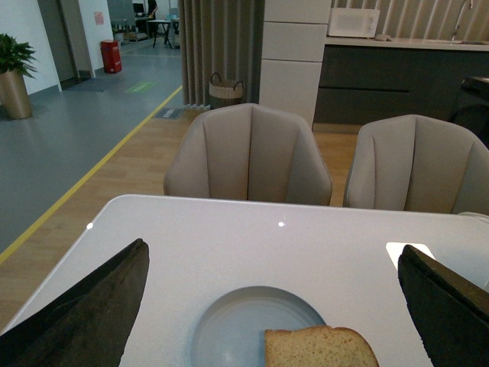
Input: In its own camera frame, must the tool tip rise or drop to point straight at the bread? Answer in JSON.
Output: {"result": "down"}
Input: Gripper-to-plate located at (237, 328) alignment offset, please. Answer in cm. Answer in JSON. Use signs: + is right and up.
Output: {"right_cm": -1.9, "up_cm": -34.1}
Input: Which way is the bread, left or right of the gripper jaws? Answer in JSON.
Output: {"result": "right"}
